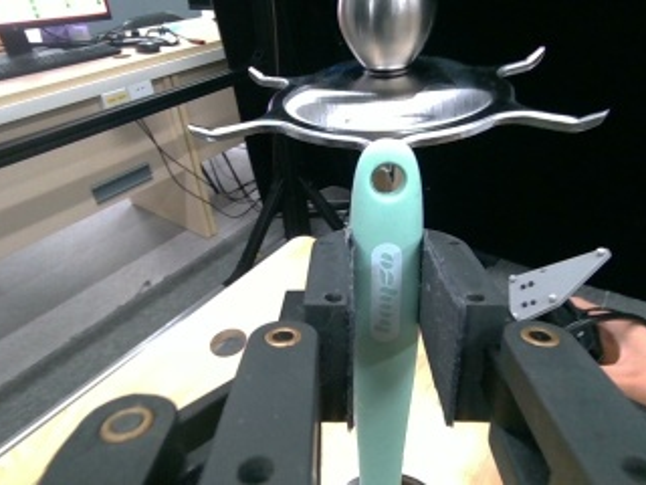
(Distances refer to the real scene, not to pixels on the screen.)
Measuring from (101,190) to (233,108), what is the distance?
0.634m

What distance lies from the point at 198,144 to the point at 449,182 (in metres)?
0.992

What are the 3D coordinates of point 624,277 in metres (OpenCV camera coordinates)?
(0.857, 0.100, 1.199)

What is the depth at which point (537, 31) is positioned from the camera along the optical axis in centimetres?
105.2

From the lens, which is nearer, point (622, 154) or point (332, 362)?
point (332, 362)

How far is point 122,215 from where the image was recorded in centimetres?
219.2

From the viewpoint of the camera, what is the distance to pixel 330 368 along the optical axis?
0.079 metres

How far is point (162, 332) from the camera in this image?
4.978ft

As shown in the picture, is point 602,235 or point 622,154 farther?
point 602,235

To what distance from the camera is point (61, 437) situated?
0.495 meters

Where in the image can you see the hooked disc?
(388, 100)

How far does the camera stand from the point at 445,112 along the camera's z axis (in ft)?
0.433

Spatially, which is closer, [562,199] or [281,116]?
[281,116]

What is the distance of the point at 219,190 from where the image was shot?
7.120 ft

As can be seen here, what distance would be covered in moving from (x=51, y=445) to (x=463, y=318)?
0.562 metres

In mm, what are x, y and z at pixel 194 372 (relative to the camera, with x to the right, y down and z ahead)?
(-159, 162, 551)

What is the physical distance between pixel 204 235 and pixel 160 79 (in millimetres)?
682

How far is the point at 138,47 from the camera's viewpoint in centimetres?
164.9
